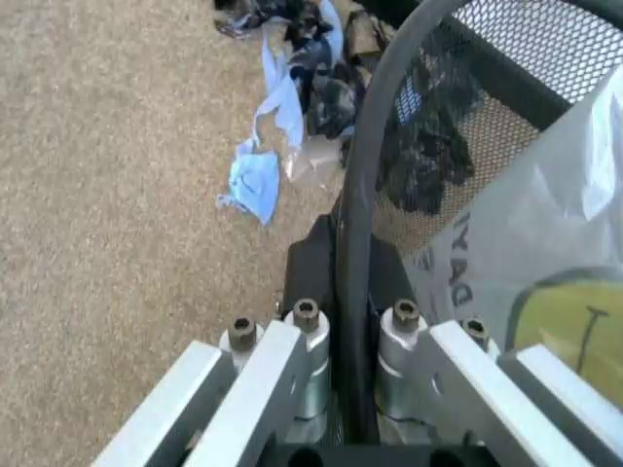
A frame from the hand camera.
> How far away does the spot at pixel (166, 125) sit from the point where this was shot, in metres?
0.315 m.
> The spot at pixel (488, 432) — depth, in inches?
2.5 in.
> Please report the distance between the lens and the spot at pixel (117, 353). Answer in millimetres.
284 mm.
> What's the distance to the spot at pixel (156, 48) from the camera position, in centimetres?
31.8 cm.
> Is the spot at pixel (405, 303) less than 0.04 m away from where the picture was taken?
No.
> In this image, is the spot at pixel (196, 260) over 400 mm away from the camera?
No.
